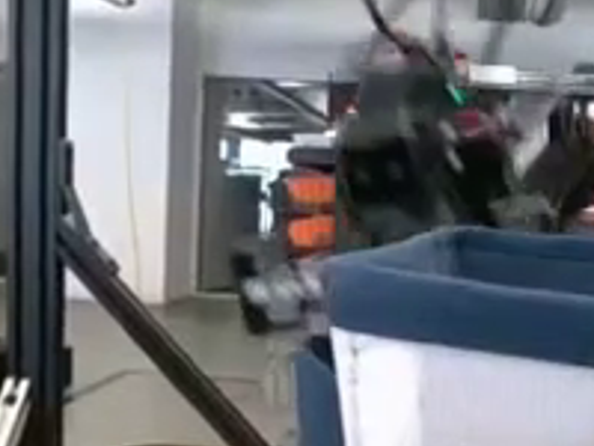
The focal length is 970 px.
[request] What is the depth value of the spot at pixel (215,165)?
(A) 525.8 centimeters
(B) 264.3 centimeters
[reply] A
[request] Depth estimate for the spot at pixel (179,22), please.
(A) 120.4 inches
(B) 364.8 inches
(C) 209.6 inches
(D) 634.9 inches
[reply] C
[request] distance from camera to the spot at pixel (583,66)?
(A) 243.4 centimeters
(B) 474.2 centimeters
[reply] B
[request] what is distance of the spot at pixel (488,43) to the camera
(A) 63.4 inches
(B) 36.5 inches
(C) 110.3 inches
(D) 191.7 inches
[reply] D
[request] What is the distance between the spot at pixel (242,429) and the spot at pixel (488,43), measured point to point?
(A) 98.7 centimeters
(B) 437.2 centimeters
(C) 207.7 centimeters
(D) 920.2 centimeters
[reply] B
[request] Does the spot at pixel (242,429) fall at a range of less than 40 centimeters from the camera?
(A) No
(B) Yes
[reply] A
